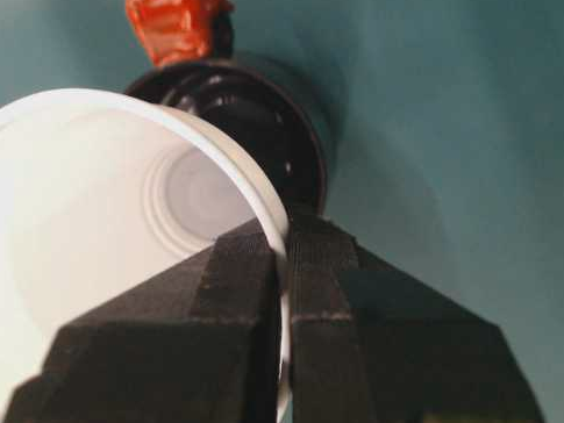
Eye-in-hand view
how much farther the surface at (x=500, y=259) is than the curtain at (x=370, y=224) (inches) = Not found.
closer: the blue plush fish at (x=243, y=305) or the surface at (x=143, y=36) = No blue plush fish in this image.
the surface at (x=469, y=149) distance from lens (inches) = 10.8
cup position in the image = (x=69, y=231)
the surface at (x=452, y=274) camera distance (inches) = 11.3
